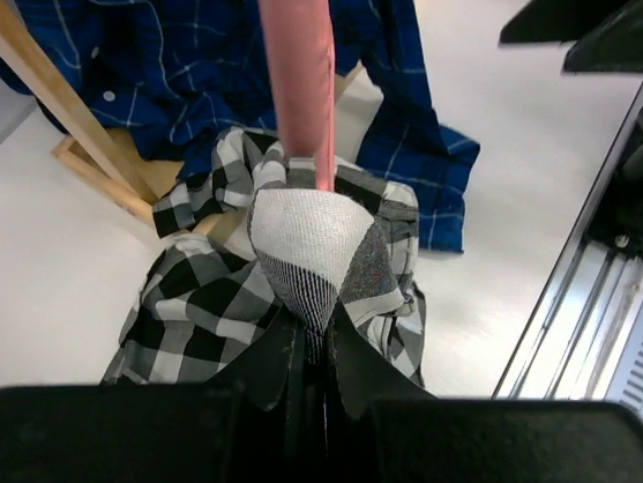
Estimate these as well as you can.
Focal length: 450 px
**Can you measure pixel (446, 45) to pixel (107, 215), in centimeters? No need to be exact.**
51

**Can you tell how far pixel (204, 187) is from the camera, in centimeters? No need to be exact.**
50

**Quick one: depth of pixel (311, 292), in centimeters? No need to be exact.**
11

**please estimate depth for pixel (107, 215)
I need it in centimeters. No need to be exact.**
56

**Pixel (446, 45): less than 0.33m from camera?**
No.

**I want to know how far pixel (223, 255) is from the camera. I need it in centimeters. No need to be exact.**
49

